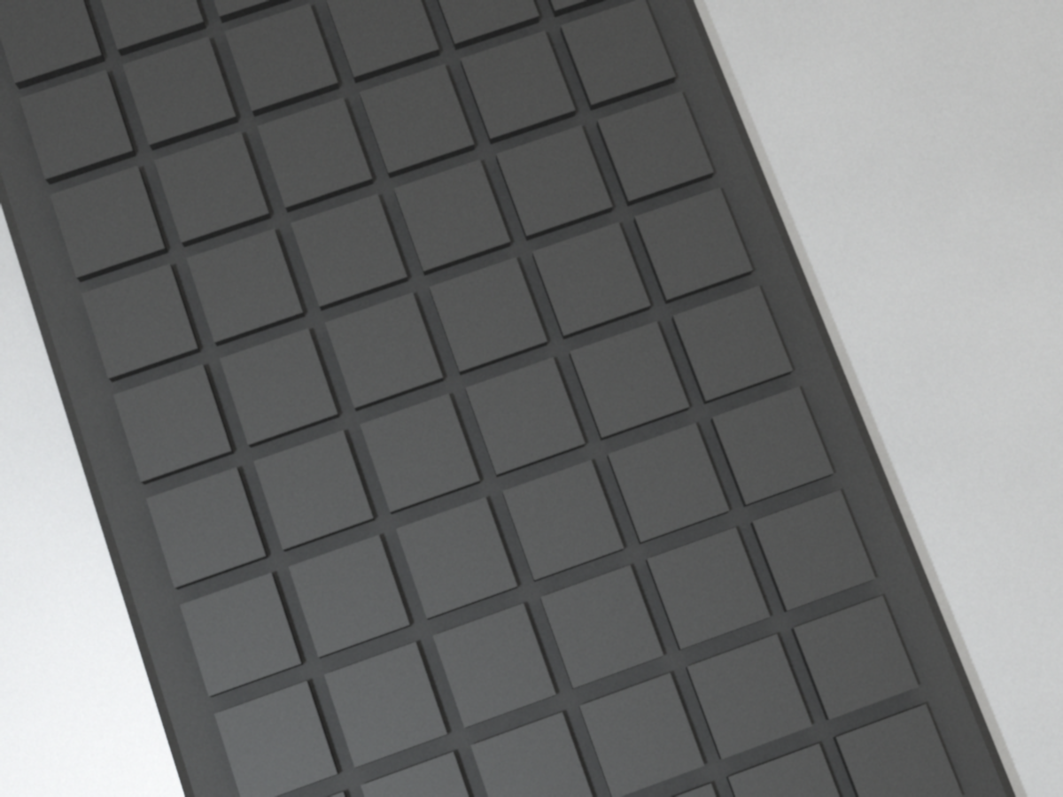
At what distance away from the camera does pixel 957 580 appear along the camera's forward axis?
0.312 meters

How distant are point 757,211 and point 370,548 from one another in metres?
0.090

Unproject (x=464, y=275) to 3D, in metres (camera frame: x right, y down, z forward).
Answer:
(-0.012, -0.021, 0.305)

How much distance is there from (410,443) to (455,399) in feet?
0.038

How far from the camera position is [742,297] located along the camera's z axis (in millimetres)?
304

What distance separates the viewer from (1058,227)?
326mm

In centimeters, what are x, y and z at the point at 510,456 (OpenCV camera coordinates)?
(-0.4, 1.0, 29.8)

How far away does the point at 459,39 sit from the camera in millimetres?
314

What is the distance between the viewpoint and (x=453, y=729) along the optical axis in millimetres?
292

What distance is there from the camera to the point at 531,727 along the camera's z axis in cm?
28.9

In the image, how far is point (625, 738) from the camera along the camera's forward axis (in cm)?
28.9

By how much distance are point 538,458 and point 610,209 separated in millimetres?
46

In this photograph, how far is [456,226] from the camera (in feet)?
1.006

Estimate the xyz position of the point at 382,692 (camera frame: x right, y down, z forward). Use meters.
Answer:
(-0.025, 0.048, 0.290)

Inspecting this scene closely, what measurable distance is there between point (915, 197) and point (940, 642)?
85mm

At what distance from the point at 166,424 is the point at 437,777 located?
0.075 m

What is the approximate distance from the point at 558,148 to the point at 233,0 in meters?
0.065

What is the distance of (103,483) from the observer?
0.300m
